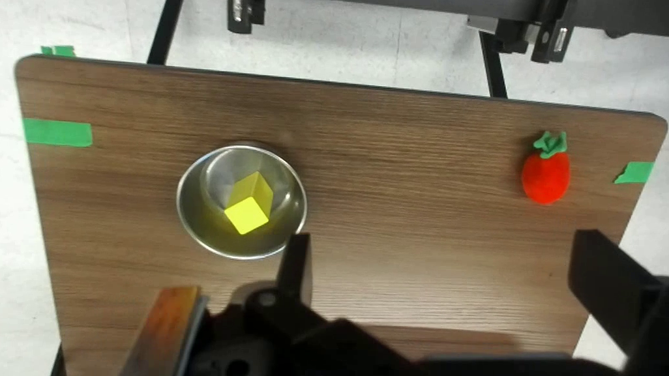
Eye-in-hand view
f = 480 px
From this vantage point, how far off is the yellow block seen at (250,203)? approx. 17.9 in
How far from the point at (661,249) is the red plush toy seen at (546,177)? approx. 48.6 in
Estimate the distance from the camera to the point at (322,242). approx. 21.1 in
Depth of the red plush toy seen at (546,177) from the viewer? approx. 19.1 in
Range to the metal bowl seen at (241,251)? approx. 19.9 in
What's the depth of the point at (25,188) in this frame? approx. 51.4 in
